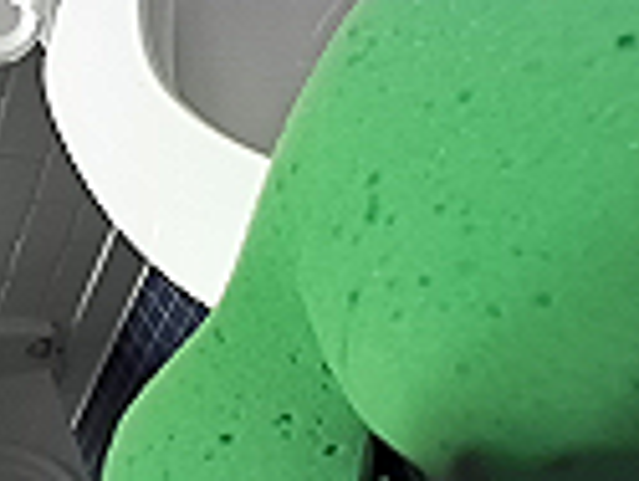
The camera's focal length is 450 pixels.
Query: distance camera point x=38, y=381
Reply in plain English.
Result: From where the picture was taken, point x=38, y=381 is about 902 mm away.
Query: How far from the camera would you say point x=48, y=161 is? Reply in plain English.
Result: The distance between the lens and point x=48, y=161 is 715 mm.
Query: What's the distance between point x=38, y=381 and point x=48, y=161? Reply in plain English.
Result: The distance of point x=38, y=381 from point x=48, y=161 is about 468 mm.
